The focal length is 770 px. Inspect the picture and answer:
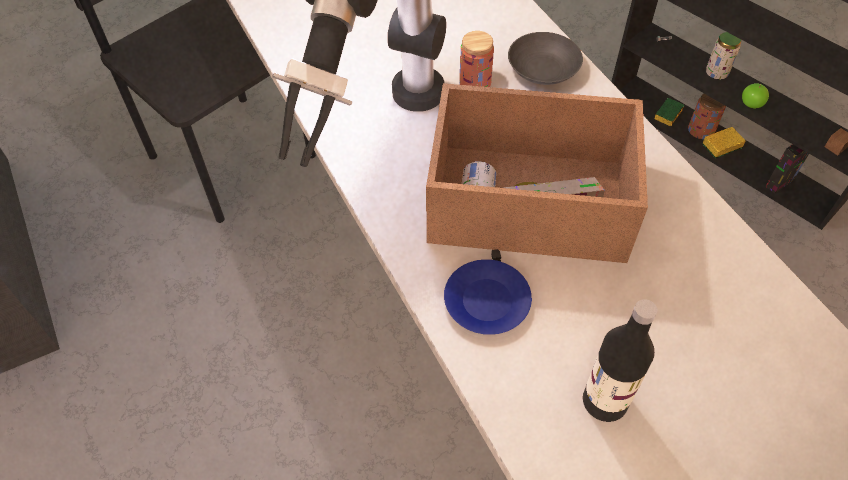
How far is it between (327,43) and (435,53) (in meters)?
0.444

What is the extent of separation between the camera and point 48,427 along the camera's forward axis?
2058 mm

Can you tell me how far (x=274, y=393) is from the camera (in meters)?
2.109

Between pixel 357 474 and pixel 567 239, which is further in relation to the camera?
pixel 357 474

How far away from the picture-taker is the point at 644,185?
1.340m

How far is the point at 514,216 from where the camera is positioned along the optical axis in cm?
137.9

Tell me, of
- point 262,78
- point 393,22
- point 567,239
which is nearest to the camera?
point 567,239

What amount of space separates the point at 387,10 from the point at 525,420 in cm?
108.6

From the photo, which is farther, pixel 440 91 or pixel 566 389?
pixel 440 91

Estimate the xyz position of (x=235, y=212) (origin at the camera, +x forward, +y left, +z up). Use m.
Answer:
(2.473, 0.604, 0.088)

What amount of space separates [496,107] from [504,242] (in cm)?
27.1

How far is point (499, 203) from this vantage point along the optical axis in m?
1.354

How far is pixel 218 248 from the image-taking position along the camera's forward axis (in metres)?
2.392

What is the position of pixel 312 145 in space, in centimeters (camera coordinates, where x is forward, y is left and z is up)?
(117.7, 17.0, 14.4)

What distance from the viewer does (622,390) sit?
116.9 cm

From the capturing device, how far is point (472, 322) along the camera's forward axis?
1367 mm

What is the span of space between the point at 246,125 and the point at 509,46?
1.211m

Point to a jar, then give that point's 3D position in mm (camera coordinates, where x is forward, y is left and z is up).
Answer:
(476, 59), at (1630, -111, 381)

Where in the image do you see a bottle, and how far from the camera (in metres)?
(621, 365), 1.116 metres
